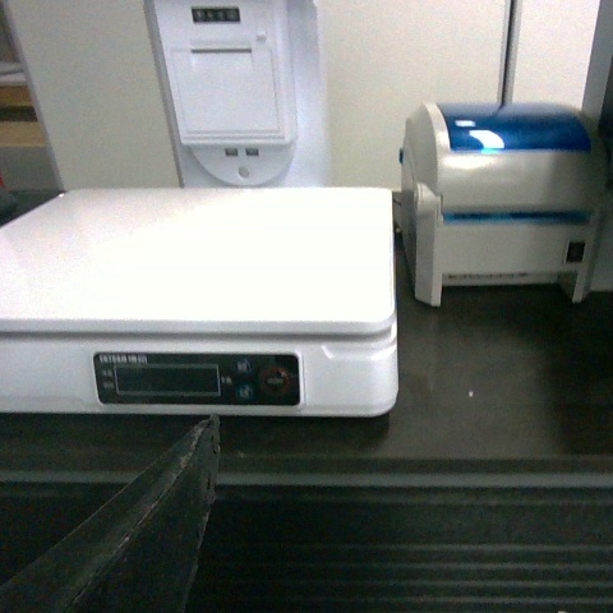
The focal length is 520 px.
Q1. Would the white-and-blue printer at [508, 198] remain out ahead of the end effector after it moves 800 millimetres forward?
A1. No.

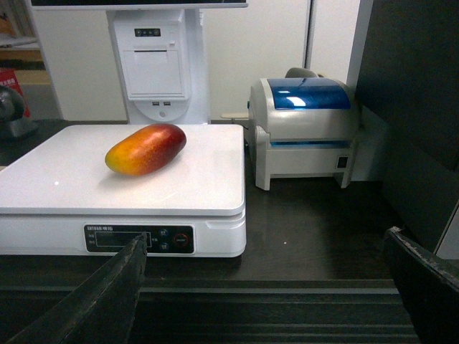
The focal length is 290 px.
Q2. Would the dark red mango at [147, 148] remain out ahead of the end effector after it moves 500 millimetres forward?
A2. No.

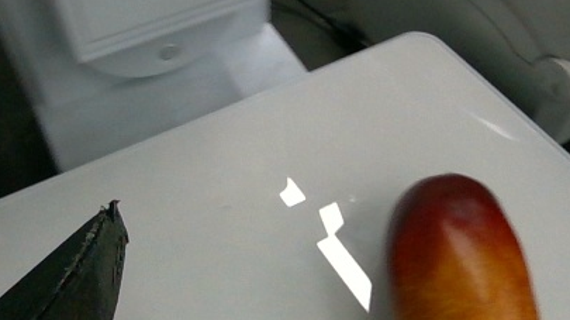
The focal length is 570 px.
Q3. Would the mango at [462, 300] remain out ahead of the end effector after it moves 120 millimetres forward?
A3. No.

